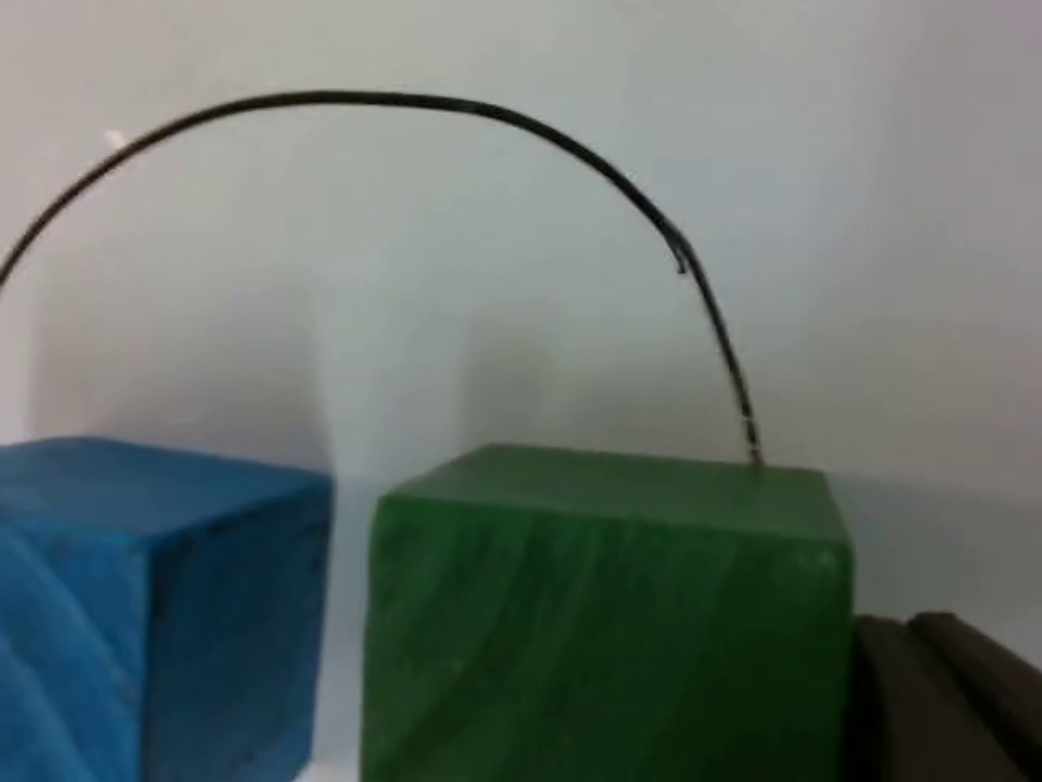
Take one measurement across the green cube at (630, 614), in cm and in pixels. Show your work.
Physical size ≈ 4.9 cm
Endpoints: (368, 614), (852, 614)
Apparent size = 852 - 368 = 484 px
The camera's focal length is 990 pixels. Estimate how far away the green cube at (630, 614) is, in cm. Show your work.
Depth = focal length * physical size / apparent size = 990 * 4.9 / 484 = 10.0 cm
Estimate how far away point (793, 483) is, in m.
0.131
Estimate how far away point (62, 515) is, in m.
0.120
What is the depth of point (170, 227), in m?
0.165
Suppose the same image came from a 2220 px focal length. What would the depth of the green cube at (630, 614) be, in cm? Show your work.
Depth = focal length * physical size / apparent size = 2220 * 4.9 / 484 = 22.5 cm
